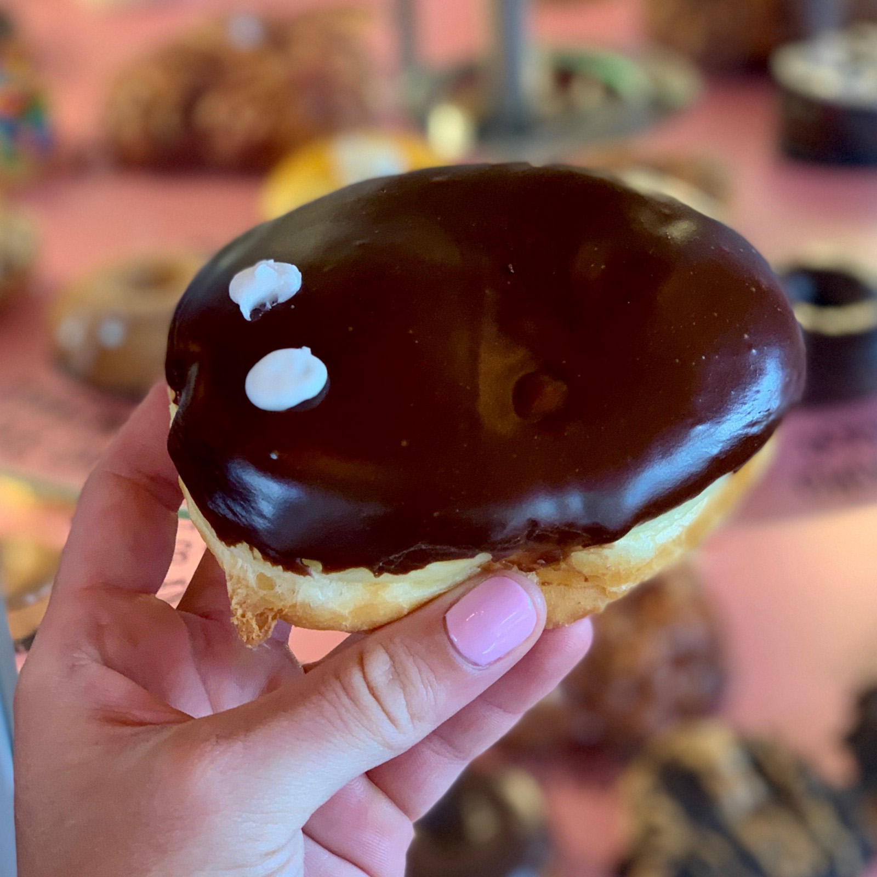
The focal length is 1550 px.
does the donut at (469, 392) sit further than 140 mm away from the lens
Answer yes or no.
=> Yes
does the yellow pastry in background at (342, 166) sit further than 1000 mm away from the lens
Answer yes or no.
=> No
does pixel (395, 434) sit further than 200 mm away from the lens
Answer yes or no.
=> Yes
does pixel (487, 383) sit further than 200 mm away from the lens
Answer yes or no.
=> Yes
